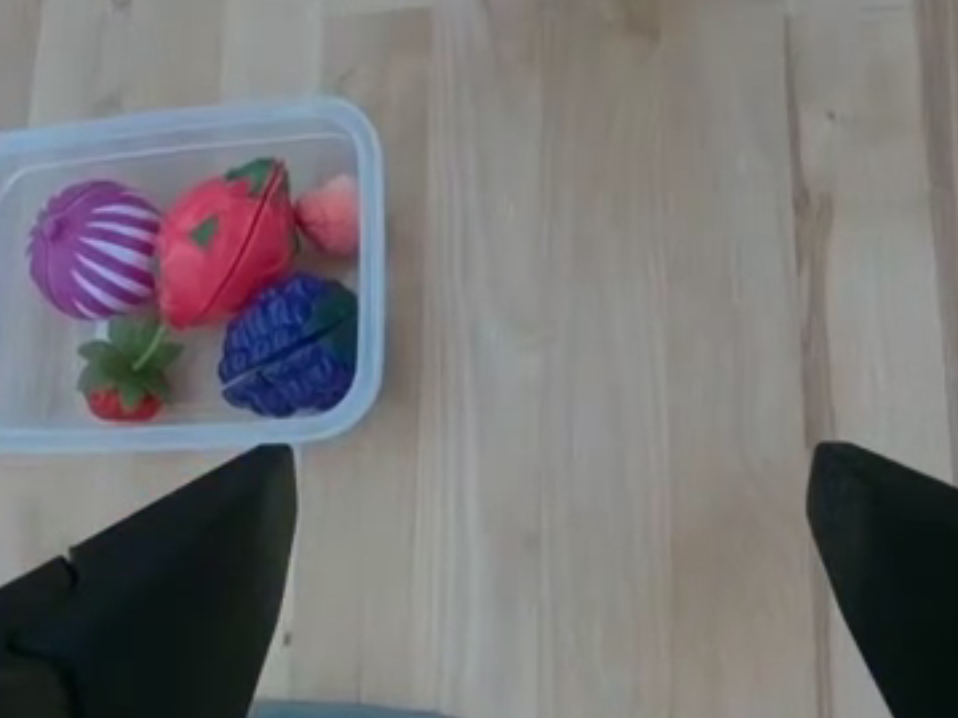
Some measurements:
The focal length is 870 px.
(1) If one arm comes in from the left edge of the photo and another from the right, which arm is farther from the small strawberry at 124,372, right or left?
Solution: right
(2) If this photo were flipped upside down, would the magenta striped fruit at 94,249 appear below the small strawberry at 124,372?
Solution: yes
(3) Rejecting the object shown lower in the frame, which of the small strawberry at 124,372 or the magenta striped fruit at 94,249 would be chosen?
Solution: the magenta striped fruit
